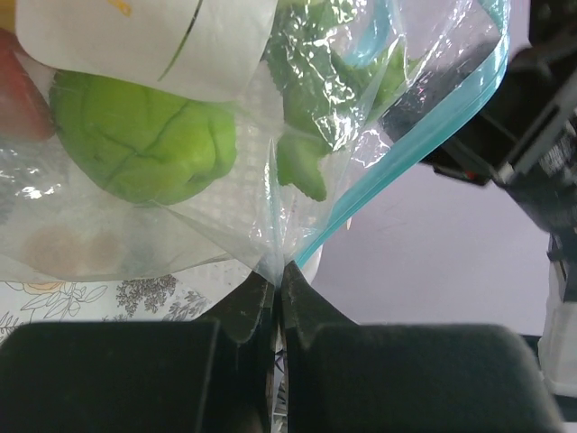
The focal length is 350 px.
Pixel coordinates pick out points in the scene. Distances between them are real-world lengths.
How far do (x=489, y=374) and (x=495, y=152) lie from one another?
8.14 inches

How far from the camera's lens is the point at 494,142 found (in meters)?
0.20

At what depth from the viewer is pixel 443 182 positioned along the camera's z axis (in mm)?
780

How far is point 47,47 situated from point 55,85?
29 mm

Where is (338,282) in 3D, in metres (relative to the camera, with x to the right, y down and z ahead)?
(0.138, 0.152, 0.856)

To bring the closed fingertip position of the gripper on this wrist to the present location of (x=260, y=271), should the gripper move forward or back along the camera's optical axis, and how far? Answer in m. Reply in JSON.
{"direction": "back", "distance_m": 0.031}

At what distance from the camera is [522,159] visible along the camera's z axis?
201mm

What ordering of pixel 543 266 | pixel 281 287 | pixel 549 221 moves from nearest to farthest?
1. pixel 281 287
2. pixel 549 221
3. pixel 543 266

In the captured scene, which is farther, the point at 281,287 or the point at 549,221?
the point at 549,221

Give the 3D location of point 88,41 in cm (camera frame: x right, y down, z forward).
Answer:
(-4.5, -4.2, 8.2)

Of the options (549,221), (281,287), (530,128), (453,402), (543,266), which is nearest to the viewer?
(453,402)

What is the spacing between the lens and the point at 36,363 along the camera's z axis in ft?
0.10

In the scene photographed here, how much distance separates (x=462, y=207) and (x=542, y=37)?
617 mm

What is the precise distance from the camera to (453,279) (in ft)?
2.56

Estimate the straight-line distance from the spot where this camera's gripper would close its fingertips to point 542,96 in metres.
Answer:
0.18

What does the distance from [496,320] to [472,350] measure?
2.876 feet

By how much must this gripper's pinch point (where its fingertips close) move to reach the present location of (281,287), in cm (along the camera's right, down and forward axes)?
(0.1, 0.2, -4.3)

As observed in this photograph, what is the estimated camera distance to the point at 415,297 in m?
0.81

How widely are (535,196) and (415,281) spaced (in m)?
0.59

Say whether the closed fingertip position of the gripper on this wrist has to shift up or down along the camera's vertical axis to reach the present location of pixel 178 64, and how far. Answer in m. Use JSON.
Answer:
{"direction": "up", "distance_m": 0.057}

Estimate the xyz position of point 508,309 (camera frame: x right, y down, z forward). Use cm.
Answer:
(48.6, 19.3, 75.0)

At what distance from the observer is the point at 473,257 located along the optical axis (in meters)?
0.77

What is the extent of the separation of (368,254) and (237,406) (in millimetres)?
814

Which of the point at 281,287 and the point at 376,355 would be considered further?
the point at 281,287

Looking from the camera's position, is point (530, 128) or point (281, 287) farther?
point (530, 128)

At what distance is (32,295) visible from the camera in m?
0.20

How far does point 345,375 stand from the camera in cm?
3.1
